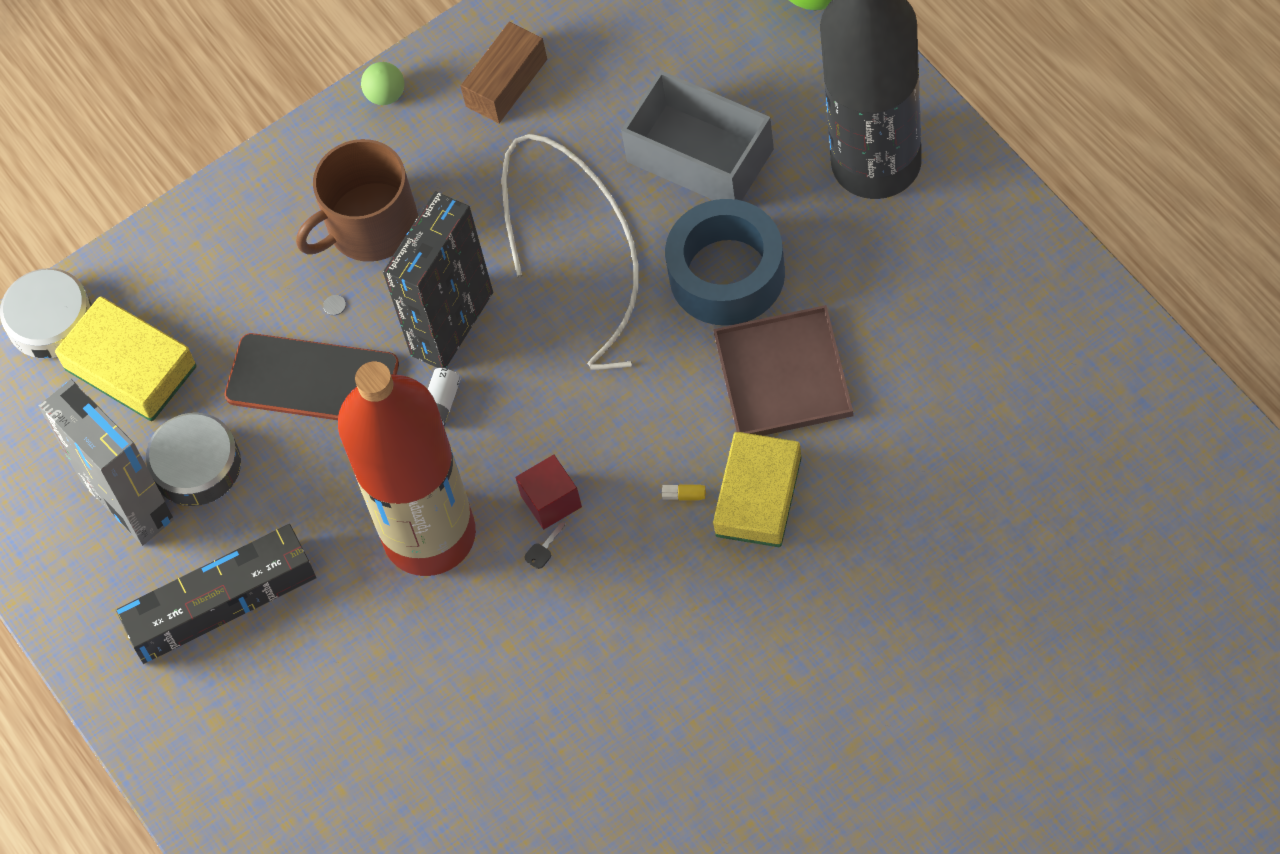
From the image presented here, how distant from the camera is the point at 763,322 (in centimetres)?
307.4

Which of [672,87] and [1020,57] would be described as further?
[1020,57]

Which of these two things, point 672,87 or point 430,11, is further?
point 430,11

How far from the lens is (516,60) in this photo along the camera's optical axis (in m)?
3.19

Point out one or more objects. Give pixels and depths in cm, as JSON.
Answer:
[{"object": "phone", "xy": [297, 374], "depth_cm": 309.5}]

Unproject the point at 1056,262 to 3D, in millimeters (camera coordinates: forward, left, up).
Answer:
(3082, -395, 156)

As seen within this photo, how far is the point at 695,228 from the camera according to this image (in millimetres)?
3085

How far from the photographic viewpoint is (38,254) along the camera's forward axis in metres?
4.15

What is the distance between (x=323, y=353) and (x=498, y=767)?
45.9 centimetres

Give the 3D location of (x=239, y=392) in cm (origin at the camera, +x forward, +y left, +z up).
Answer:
(309.2, 38.1, 3.3)

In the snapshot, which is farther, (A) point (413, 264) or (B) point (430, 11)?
(B) point (430, 11)

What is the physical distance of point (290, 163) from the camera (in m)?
3.21

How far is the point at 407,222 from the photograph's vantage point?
313.4 centimetres

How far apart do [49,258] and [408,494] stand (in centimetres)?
144.3

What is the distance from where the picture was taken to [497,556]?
9.835 ft

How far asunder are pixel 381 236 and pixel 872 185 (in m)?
0.47

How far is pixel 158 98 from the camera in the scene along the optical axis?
4.24m

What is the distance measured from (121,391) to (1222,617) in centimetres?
104.5
